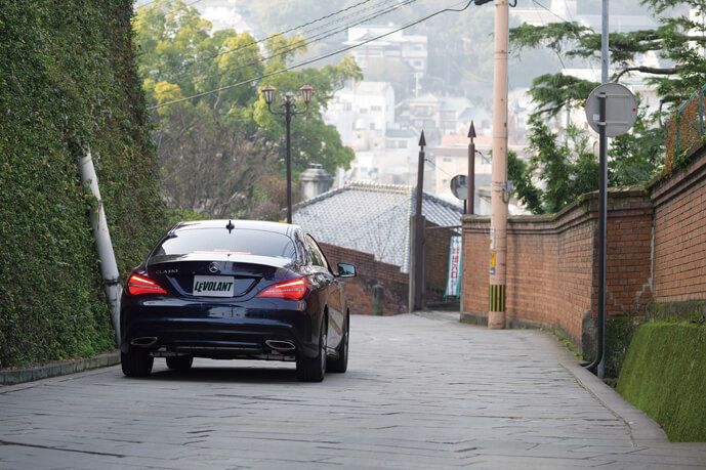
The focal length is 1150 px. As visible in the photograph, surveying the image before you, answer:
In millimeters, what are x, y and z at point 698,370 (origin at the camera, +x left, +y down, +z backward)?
(-2284, 895, -7617)

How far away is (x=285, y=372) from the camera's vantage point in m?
11.8

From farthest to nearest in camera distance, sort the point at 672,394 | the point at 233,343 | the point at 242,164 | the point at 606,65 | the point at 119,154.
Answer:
the point at 242,164 → the point at 606,65 → the point at 119,154 → the point at 233,343 → the point at 672,394

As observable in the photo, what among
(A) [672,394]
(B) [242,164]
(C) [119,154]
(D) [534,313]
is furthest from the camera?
(B) [242,164]

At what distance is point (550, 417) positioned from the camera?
8.31 m

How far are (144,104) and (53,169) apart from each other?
4.75 metres

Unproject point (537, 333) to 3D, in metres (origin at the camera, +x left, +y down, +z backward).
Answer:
(-3.20, 1.70, -19.95)

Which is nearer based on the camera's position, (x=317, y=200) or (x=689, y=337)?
(x=689, y=337)

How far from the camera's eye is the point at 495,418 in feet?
26.8

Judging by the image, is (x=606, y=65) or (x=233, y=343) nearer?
(x=233, y=343)

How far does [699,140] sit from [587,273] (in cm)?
454

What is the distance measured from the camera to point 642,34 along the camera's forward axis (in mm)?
26625

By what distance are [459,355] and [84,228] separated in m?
5.15

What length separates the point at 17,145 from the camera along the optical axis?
10.3 m

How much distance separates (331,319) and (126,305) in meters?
2.09

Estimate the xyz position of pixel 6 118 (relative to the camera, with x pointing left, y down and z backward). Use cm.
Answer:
(304, -102, -1009)

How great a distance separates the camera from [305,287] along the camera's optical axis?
10.1 metres

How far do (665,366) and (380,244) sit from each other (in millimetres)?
50248

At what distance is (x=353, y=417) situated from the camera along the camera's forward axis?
26.1 ft

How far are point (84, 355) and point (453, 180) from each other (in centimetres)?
2662

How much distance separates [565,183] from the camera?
2575 centimetres

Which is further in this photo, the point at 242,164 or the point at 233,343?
the point at 242,164

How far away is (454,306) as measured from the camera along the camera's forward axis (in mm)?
37000
